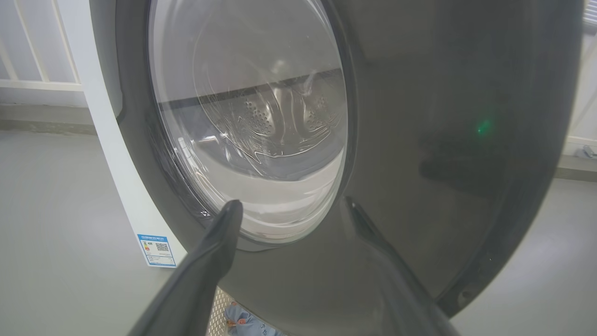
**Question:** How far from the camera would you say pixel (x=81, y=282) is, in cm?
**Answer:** 51.8 centimetres.

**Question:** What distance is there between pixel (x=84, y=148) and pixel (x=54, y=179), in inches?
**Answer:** 11.2 inches.

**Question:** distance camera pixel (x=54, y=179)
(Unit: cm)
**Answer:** 85.3 centimetres.

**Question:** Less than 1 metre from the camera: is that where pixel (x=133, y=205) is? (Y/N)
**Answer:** Y.

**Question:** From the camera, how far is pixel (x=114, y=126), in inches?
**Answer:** 14.9 inches.

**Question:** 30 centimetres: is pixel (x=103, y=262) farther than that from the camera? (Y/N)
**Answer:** Y.

